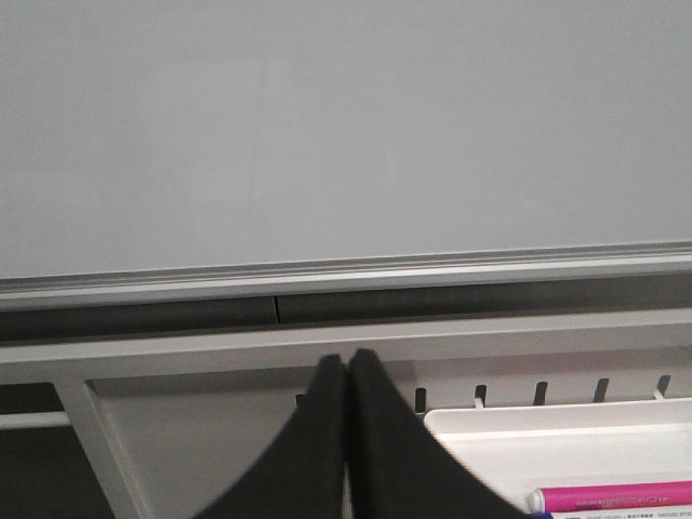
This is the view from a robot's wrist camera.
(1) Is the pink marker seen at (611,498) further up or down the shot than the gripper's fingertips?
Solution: down
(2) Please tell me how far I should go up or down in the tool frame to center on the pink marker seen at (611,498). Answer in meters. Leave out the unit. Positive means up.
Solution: -0.190
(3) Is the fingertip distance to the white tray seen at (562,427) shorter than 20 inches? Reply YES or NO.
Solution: YES
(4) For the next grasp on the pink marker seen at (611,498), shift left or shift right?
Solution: right
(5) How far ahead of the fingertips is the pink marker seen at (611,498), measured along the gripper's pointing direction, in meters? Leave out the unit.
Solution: 0.154
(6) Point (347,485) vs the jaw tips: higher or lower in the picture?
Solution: lower
